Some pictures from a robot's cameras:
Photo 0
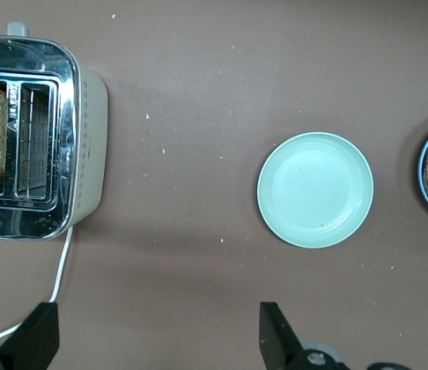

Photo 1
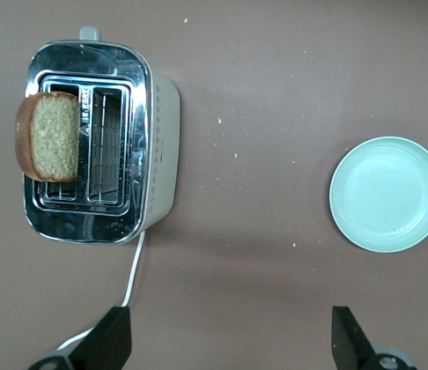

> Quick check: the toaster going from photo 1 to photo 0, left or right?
left
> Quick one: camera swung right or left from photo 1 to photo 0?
right
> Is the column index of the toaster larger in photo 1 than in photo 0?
yes
